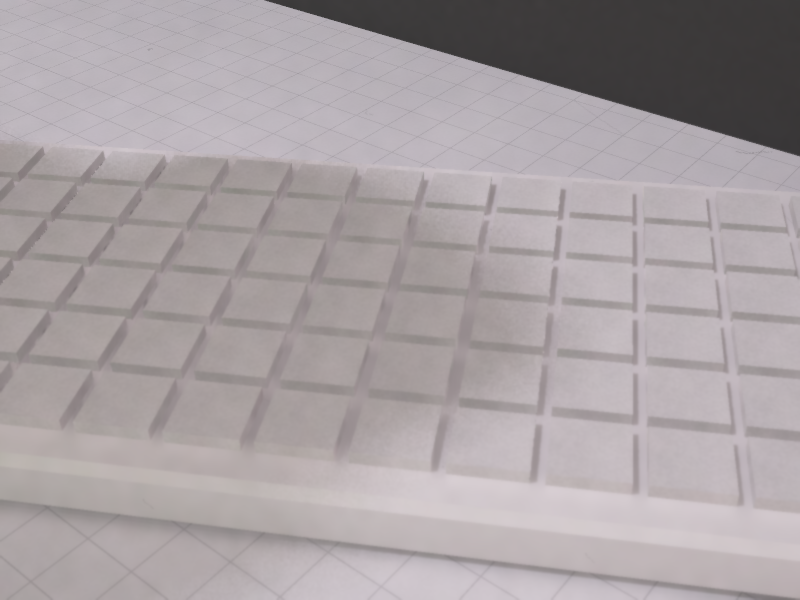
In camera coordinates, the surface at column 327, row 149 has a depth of 33.7 centimeters.
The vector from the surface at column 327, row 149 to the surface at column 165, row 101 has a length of 7.1 centimeters.
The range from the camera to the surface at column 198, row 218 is 27.8 centimeters.
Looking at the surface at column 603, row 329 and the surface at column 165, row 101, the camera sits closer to the surface at column 603, row 329.
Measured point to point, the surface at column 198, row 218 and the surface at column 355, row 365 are 8.0 centimeters apart.
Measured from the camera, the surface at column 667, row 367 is 21.9 centimeters away.
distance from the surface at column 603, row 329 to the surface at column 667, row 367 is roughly 1.8 centimeters
